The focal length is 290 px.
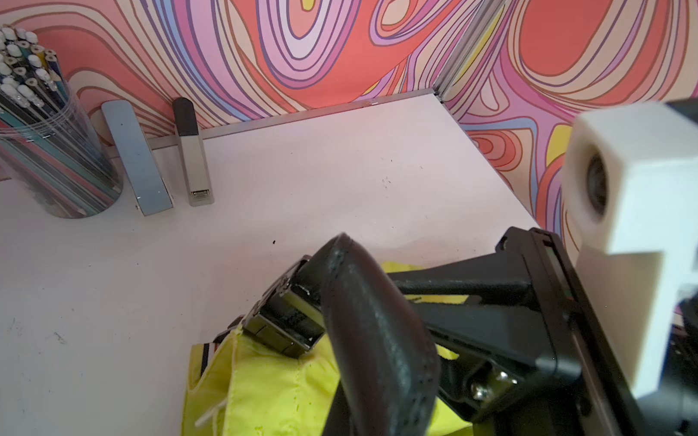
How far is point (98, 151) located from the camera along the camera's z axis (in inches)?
13.94

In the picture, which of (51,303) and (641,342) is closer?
(641,342)

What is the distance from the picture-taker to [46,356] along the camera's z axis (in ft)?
1.050

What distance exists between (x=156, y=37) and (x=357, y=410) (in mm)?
481

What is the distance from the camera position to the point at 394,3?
53.6 centimetres

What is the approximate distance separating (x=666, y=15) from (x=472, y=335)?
678mm

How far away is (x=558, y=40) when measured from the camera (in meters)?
0.570

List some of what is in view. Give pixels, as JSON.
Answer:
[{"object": "buckle", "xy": [289, 322]}]

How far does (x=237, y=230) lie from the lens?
0.445 m

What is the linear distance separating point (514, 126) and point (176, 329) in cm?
78.2

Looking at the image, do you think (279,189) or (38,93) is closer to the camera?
(38,93)

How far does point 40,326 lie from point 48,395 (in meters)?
0.068

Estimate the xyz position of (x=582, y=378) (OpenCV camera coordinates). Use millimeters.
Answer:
(83, 54, 99)

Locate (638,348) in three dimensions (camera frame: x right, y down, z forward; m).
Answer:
(0.092, 0.039, 0.088)

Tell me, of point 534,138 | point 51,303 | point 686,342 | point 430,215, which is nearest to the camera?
point 686,342

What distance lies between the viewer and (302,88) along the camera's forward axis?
577 millimetres

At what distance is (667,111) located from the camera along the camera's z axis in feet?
0.230

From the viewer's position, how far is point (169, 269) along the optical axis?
39.1 cm
